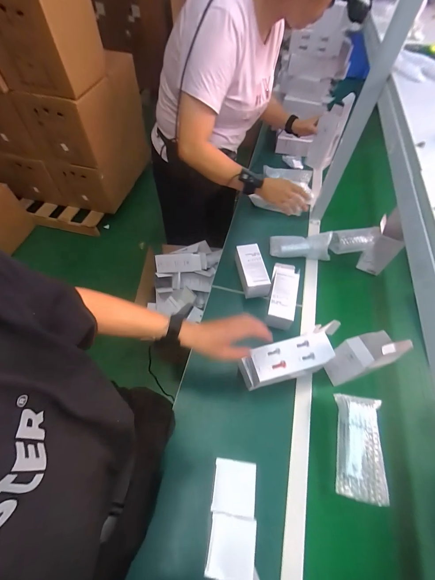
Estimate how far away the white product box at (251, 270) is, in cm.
82.6
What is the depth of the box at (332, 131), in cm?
95.7
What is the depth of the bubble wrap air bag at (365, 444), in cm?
57.6
